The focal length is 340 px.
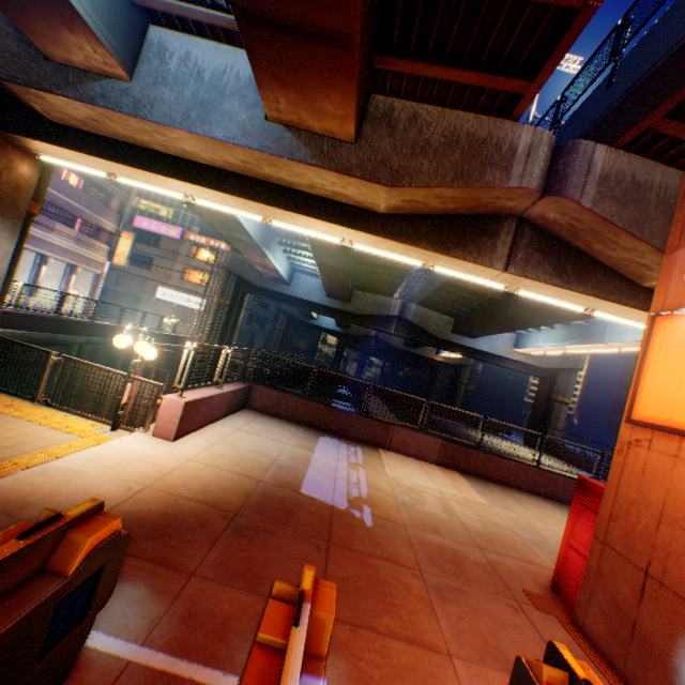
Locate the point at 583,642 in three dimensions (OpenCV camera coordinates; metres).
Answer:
(3.31, 4.11, 4.69)

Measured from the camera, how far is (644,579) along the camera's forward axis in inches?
167

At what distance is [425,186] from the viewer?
25.4 feet

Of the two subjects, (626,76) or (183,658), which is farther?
(626,76)

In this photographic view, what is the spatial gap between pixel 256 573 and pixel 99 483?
9.34 ft

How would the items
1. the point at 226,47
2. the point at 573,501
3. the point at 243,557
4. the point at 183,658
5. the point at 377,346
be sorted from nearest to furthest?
1. the point at 183,658
2. the point at 243,557
3. the point at 573,501
4. the point at 226,47
5. the point at 377,346

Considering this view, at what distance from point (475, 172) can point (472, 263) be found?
2258 millimetres

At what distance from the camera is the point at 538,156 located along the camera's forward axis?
7.76 metres

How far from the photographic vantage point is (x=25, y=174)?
34.4 feet

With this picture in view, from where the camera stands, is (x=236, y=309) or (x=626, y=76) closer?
(x=626, y=76)

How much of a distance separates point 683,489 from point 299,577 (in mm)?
4804

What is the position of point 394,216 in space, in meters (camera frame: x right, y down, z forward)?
(1.39, -3.37, 9.17)

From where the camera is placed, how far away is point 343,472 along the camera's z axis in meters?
8.82

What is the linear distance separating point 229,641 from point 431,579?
3203mm

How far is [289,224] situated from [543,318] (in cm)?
1416

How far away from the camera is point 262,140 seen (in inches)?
309

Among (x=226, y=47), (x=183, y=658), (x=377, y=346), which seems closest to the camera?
(x=183, y=658)

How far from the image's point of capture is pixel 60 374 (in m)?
7.65

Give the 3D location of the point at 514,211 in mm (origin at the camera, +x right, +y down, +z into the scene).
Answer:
(4436, -3385, 8844)

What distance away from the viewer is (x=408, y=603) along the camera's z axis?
14.6 feet

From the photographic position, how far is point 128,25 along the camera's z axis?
296 inches

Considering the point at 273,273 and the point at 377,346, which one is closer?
the point at 273,273

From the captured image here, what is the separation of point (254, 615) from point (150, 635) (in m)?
0.98
